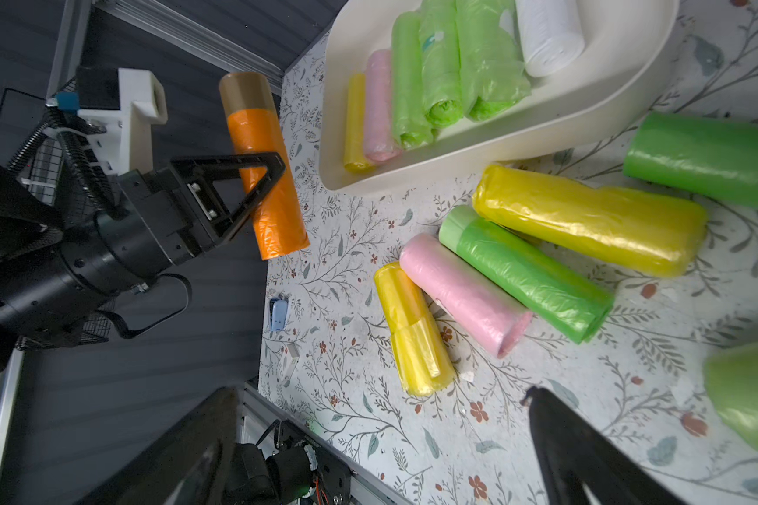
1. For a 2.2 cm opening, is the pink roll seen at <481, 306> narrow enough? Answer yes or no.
No
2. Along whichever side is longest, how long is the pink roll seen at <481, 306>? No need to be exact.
That's around 14 cm.
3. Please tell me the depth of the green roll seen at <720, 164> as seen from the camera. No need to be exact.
17 cm or so.
